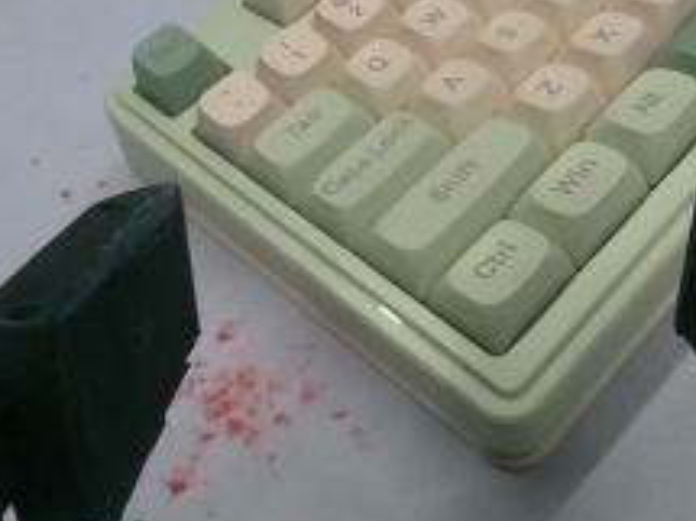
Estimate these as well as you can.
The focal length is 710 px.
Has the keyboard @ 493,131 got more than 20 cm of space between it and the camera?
no
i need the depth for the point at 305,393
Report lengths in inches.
around 6.1 in
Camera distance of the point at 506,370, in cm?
around 12.0 cm
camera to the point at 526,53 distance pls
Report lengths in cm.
around 15.3 cm
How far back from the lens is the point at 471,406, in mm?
around 120 mm
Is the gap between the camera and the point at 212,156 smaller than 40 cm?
yes
